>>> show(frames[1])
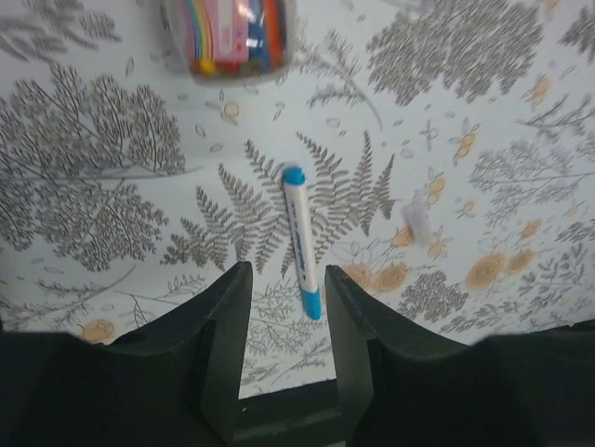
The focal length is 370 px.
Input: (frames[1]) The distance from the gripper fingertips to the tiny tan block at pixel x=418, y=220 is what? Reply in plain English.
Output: From the fingertips, the distance to the tiny tan block at pixel x=418, y=220 comes to 6.0 in.
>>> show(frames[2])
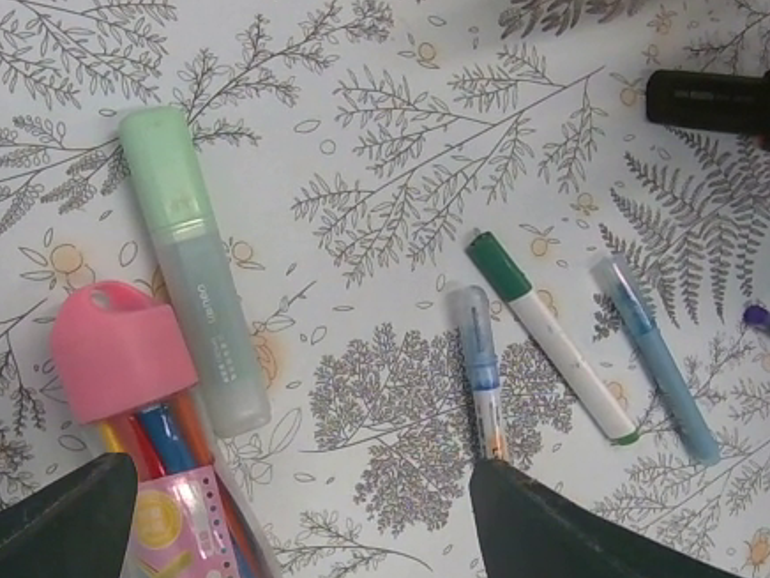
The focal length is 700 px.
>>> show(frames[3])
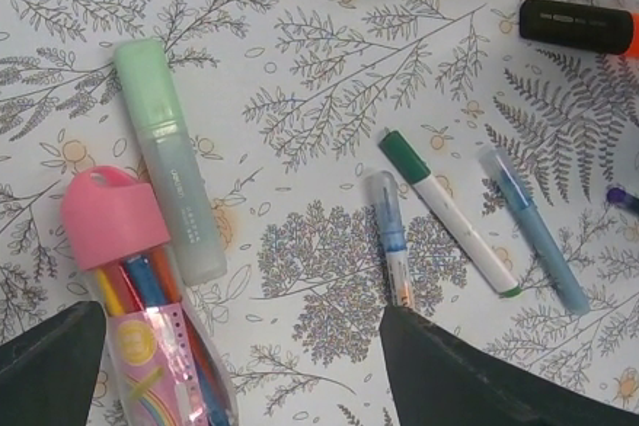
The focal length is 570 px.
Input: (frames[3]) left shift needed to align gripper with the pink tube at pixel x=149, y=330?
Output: Yes
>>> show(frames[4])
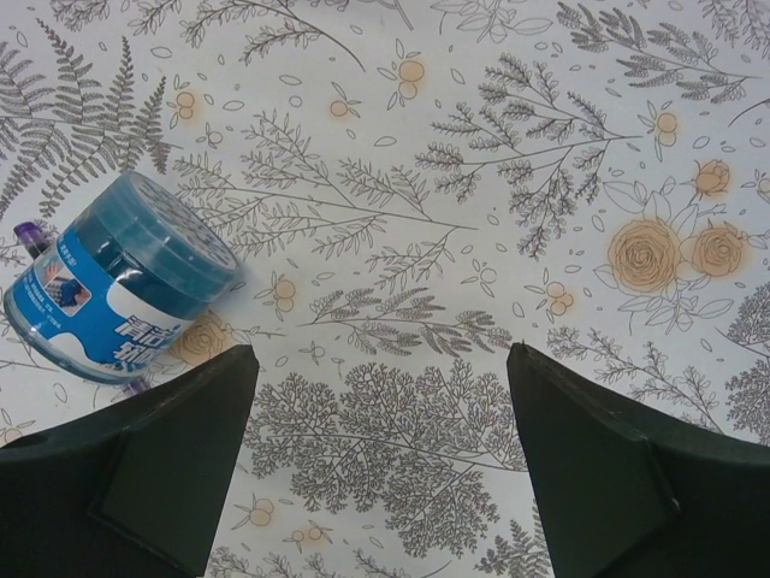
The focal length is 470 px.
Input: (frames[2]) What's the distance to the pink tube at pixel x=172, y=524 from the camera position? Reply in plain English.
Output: From where the picture was taken, the pink tube at pixel x=172, y=524 is about 8.6 in away.
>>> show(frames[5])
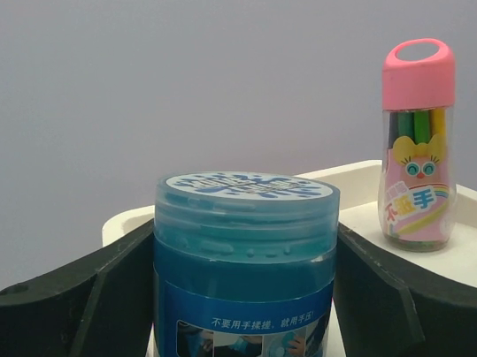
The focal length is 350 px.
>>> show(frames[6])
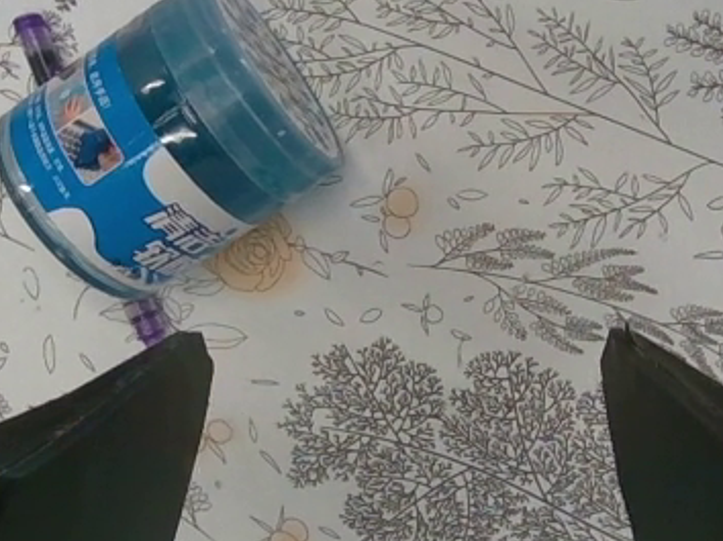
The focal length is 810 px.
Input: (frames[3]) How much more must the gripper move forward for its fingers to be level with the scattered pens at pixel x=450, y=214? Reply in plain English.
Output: Along where the gripper points, the separation between its tips and the scattered pens at pixel x=450, y=214 is 5.5 in.
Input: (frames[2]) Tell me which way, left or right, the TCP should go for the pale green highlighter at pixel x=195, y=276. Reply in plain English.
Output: Compared with the jaws, the pale green highlighter at pixel x=195, y=276 is off to the left.
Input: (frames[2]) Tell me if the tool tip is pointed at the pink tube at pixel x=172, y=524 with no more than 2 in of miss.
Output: No
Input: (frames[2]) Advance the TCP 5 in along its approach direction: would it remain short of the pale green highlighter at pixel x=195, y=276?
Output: No
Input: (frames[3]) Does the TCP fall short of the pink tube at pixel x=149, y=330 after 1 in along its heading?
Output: Yes
